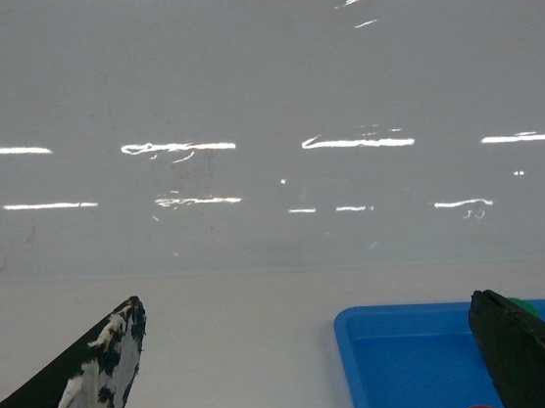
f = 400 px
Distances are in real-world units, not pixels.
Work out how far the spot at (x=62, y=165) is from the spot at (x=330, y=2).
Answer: Around 0.452 meters.
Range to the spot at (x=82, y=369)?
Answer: The camera is 0.069 meters from the spot at (x=82, y=369).
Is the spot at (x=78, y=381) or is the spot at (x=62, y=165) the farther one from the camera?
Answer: The spot at (x=62, y=165) lies farther out.
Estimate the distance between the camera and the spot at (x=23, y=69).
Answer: Roughly 0.560 meters.
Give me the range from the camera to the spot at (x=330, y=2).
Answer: Looks like 0.573 meters.
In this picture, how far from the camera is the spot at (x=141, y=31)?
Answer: Close to 0.561 meters.
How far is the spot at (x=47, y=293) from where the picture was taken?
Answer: The depth is 0.547 meters.
